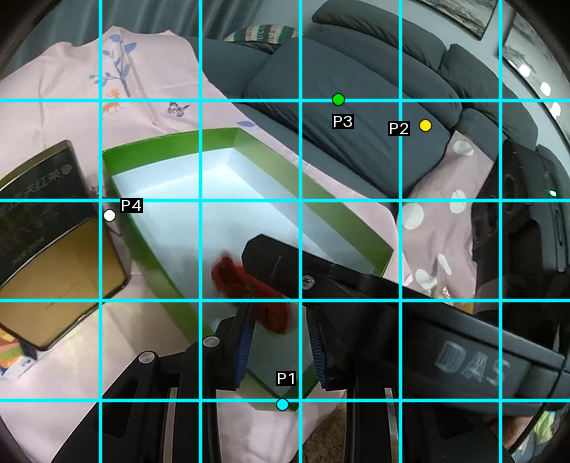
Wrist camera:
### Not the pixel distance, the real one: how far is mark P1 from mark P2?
734 millimetres

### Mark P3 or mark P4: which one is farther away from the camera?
Mark P3

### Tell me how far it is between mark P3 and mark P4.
627 millimetres

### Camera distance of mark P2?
490 millimetres

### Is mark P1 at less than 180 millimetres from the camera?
Yes

